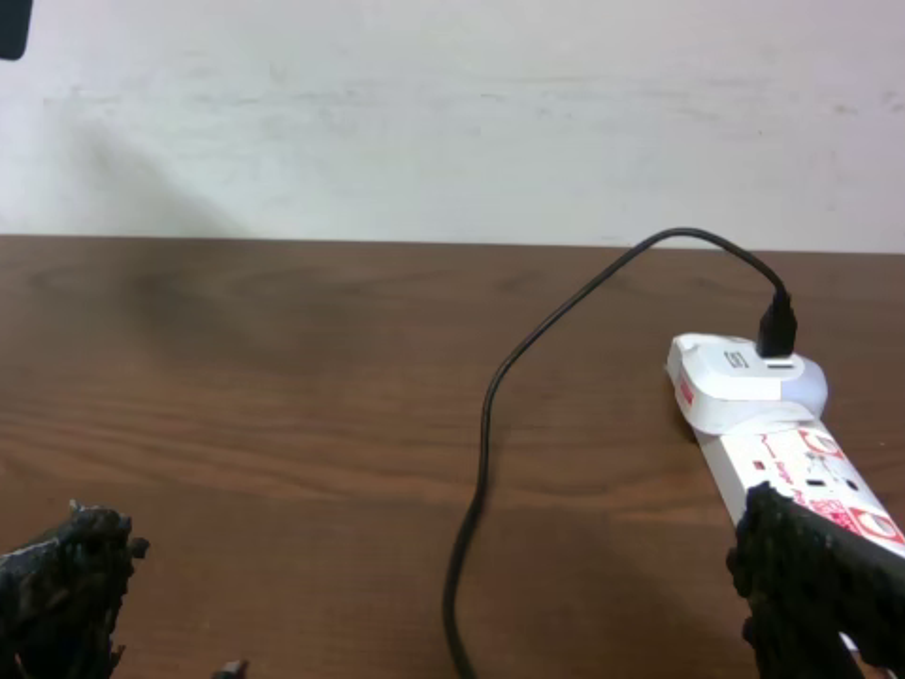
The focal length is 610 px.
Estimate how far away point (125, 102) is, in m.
0.593
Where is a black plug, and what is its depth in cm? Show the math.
Location: (779, 323)
Edges: (773, 357), (783, 293)
Apparent size = √((783 - 773)² + (357 - 293)²) = 65 px
Real size ≈ 3.4 cm
Distance from the camera = focal length × real size / apparent size = 610 × 3.4 / 65 = 31.9 cm
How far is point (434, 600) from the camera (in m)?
0.275
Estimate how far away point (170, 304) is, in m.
0.524
